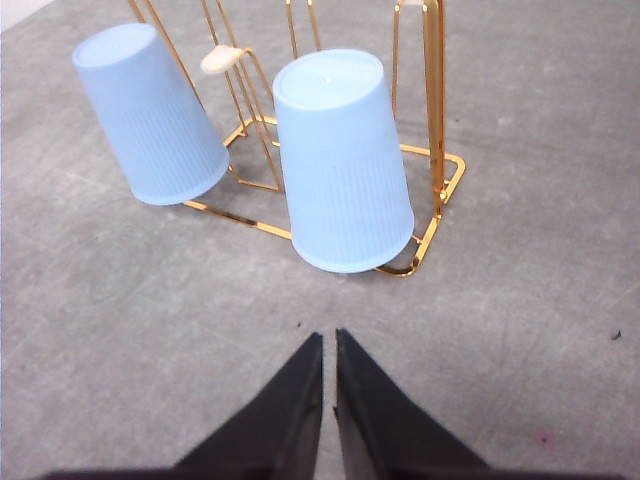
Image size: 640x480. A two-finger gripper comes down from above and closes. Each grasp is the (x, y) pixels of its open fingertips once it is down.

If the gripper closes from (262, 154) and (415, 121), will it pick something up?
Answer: Yes

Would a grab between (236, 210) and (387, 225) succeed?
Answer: No

